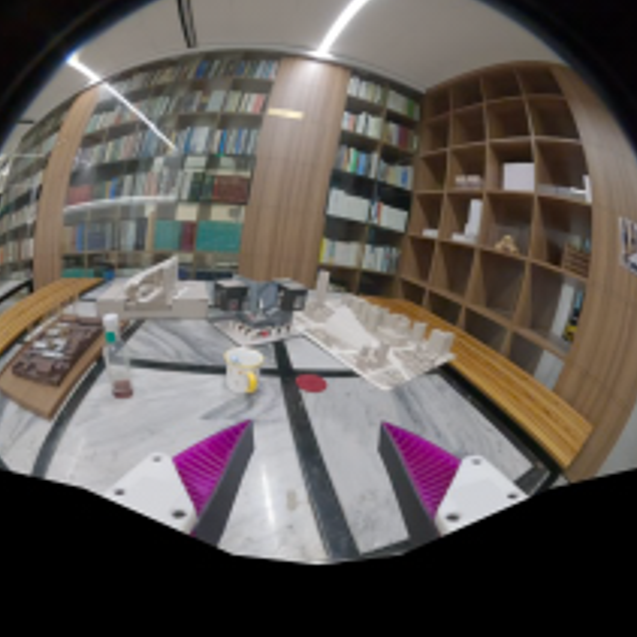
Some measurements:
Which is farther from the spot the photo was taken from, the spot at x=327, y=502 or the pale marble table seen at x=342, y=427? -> the pale marble table seen at x=342, y=427
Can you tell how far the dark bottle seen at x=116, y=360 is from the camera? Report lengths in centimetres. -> 45.9cm
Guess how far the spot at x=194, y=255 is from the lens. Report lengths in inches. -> 90.4in
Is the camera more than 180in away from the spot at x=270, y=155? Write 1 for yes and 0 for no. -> 0
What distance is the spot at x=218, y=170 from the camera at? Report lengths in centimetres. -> 212.2cm
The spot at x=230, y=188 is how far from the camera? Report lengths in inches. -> 84.4in
